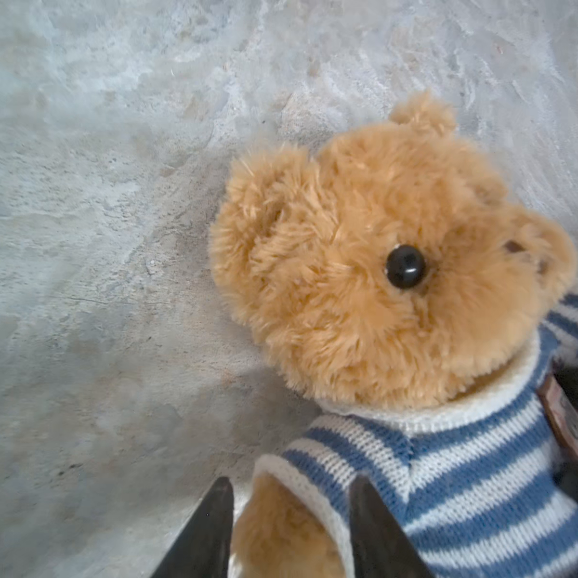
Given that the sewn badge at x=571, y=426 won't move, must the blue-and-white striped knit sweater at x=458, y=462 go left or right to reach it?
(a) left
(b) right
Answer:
(b)
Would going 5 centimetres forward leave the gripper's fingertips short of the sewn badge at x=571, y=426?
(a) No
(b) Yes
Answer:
(a)
